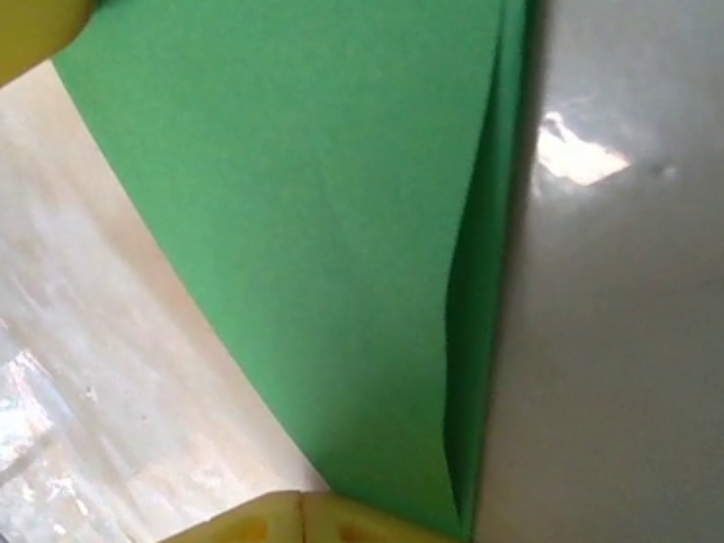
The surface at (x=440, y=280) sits 6cm from the camera.
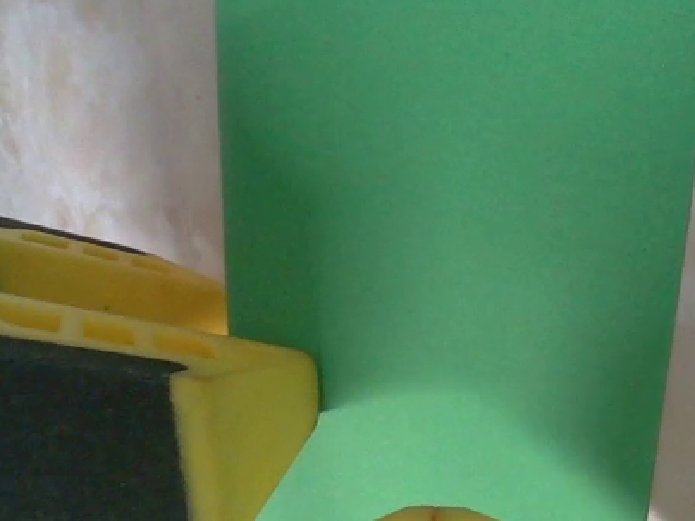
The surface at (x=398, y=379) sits 13cm from the camera.
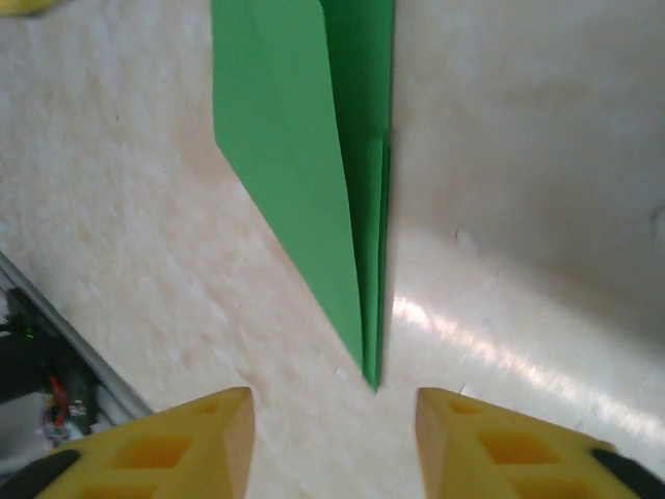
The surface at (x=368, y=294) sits 16cm from the camera.
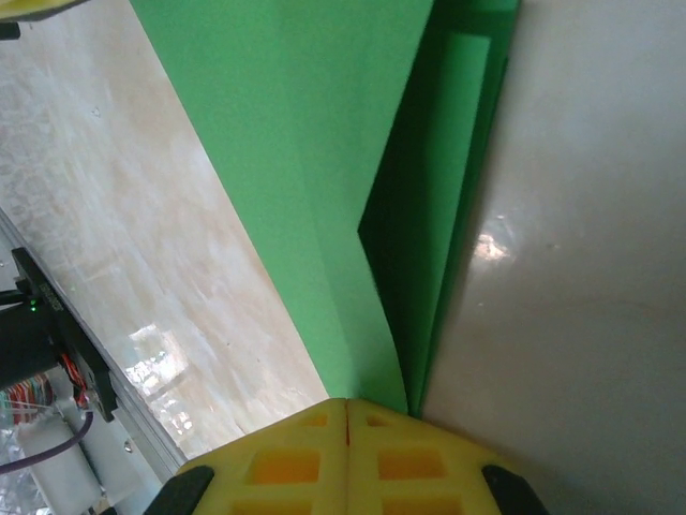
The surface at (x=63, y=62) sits 15cm from the camera.
